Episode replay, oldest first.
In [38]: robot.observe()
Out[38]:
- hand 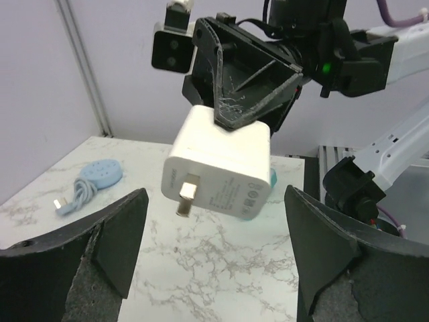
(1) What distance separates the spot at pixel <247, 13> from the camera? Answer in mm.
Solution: 626
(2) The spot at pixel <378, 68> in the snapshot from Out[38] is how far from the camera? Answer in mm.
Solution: 271
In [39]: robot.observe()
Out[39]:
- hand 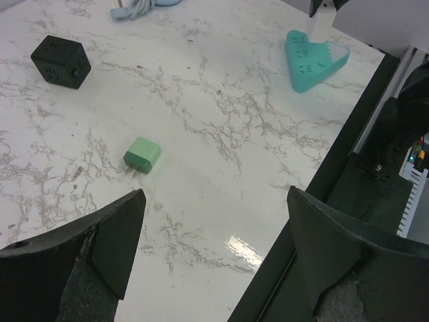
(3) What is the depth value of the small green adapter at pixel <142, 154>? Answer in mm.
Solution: 394
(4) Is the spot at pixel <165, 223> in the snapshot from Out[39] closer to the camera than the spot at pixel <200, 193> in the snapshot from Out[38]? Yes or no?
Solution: No
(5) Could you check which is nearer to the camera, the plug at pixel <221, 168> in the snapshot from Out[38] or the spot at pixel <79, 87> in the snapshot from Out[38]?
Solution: plug at pixel <221, 168> in the snapshot from Out[38]
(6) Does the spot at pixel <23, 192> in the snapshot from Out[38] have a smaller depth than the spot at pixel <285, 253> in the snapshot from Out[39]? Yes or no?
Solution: No
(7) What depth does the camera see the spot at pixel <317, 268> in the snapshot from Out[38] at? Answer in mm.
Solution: 98
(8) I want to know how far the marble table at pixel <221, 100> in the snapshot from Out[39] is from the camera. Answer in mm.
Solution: 492
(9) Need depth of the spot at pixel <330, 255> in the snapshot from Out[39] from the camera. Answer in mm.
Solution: 88
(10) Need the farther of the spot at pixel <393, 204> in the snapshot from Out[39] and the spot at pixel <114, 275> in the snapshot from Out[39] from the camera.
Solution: spot at pixel <393, 204> in the snapshot from Out[39]
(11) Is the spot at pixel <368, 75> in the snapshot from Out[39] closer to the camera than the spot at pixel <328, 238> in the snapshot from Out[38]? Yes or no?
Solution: No
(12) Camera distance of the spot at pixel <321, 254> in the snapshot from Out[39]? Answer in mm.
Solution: 96
